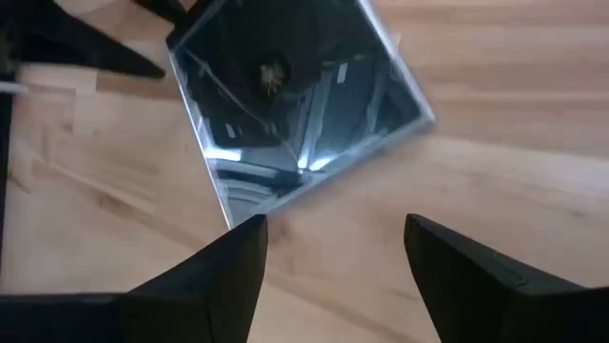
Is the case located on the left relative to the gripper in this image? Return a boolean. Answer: True
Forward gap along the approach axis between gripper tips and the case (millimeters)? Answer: Around 71 mm
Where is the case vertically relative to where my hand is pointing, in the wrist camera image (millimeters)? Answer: 26 mm up
